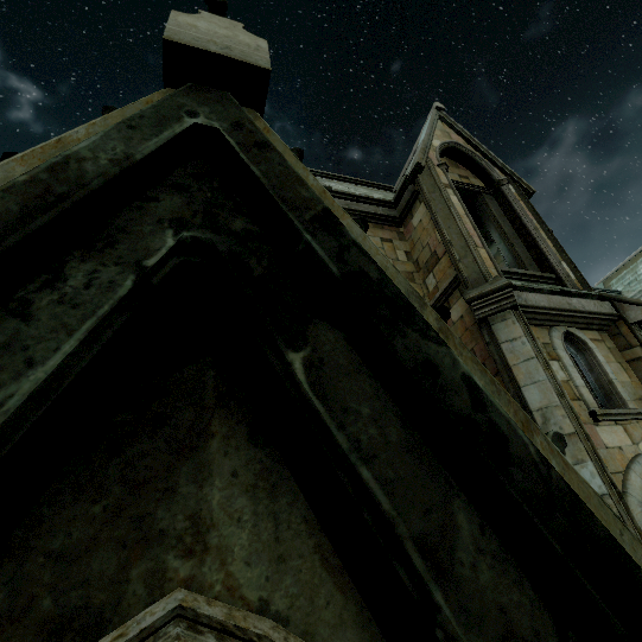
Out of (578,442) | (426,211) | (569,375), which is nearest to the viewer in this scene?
(578,442)

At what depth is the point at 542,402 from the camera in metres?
6.40

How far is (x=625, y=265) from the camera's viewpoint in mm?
29682

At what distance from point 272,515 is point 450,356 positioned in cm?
75

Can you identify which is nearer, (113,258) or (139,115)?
(113,258)

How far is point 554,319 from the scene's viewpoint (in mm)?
8265

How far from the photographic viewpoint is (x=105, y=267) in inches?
45.4

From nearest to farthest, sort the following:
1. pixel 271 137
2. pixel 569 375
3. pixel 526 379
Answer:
pixel 271 137, pixel 526 379, pixel 569 375

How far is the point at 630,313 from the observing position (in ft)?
28.6

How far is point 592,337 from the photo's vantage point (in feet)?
28.0

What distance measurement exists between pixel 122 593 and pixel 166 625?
0.14 m

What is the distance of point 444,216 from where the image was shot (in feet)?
32.1

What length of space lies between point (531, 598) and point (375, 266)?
1.03 metres

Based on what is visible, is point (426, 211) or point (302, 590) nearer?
point (302, 590)

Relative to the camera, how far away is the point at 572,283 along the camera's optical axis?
9489mm

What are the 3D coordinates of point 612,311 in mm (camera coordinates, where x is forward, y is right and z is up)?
(8874, 7144, 243)

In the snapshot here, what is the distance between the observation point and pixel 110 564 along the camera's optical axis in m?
1.05

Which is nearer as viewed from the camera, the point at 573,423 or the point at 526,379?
the point at 573,423

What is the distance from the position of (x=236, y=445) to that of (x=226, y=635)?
1.64ft

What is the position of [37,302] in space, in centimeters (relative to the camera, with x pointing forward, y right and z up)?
(105, -74, 5)

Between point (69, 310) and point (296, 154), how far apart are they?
1270mm

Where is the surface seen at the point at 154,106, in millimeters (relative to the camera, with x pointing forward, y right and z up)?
(1515, -647, 846)

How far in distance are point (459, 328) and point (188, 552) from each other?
8.88m
